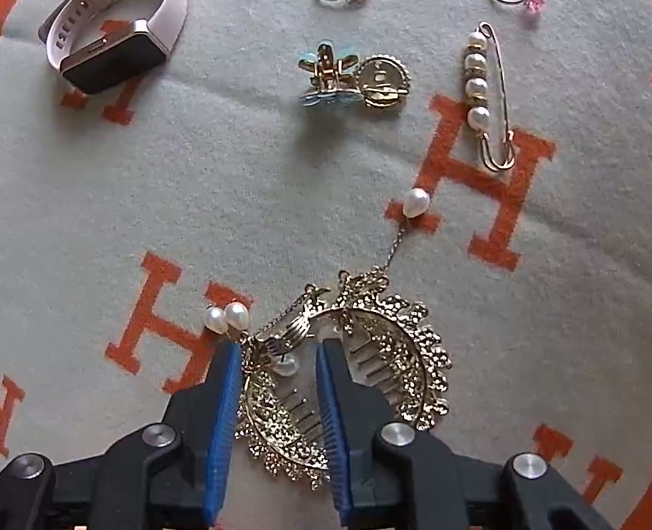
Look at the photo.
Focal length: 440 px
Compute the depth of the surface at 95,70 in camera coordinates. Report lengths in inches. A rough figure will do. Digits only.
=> 6
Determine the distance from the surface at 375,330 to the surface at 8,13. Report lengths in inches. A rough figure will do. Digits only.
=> 10
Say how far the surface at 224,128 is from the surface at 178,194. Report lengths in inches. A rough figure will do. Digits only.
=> 1
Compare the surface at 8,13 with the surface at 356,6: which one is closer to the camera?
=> surface at 356,6
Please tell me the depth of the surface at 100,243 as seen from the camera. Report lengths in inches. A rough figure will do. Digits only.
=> 6
